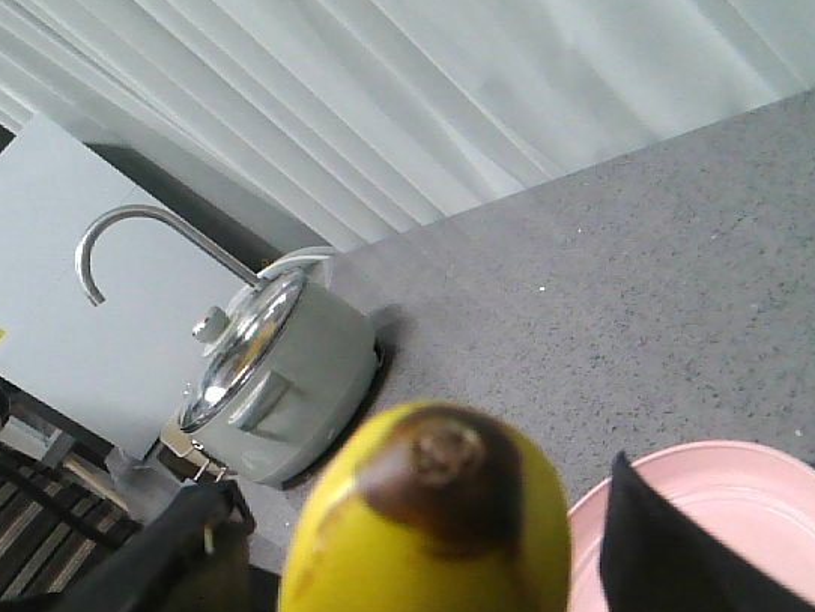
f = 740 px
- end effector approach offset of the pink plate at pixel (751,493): 21.1 centimeters
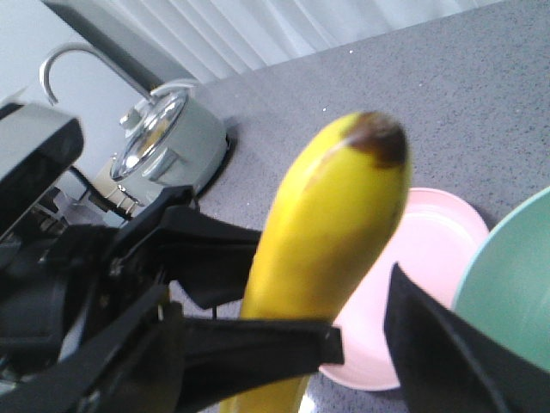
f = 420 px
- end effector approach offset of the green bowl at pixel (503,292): 12.4 centimeters
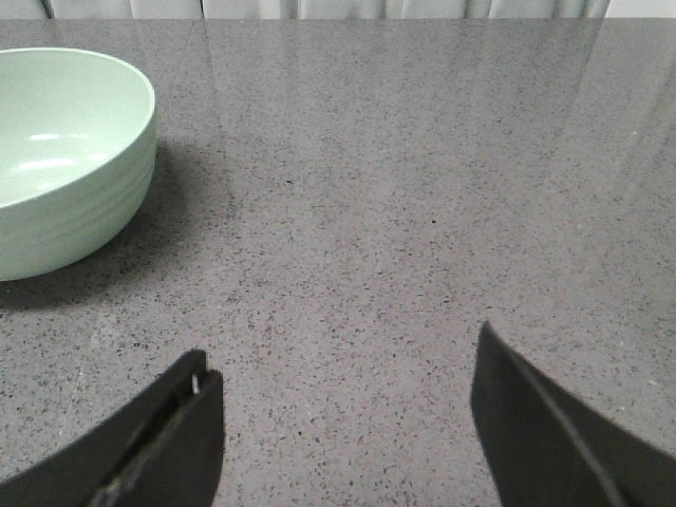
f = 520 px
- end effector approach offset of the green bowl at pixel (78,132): 32.4 centimeters
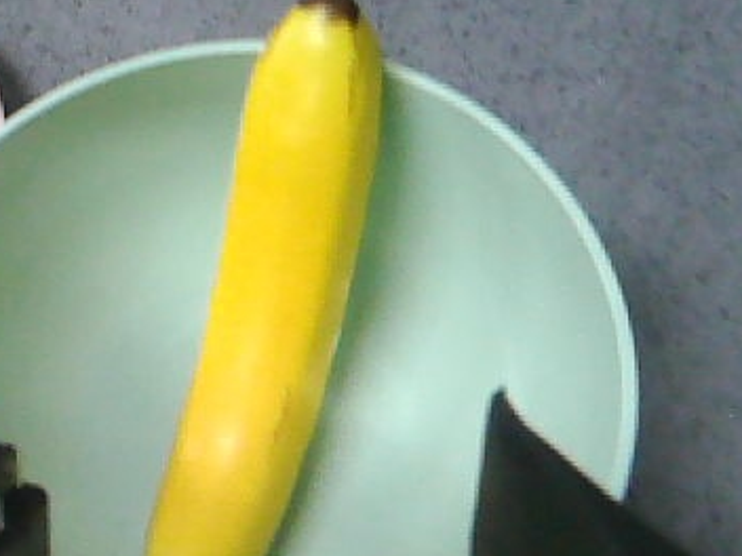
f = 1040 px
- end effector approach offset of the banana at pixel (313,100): 16.6 centimeters
